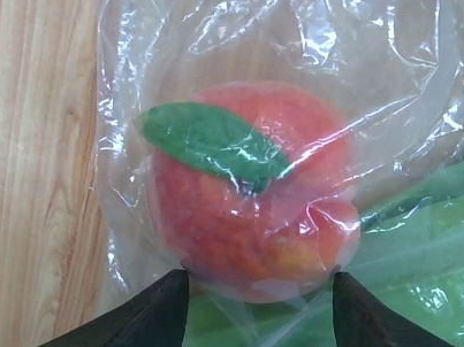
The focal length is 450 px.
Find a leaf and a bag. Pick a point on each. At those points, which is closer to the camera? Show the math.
Leaf: at (202, 135), depth ≈ 12.7 cm
Bag: at (416, 123), depth ≈ 20.5 cm
Depths: 12.7 < 20.5
Closer: leaf
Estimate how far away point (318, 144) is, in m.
0.132
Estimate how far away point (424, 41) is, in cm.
19.7
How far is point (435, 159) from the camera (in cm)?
21.3
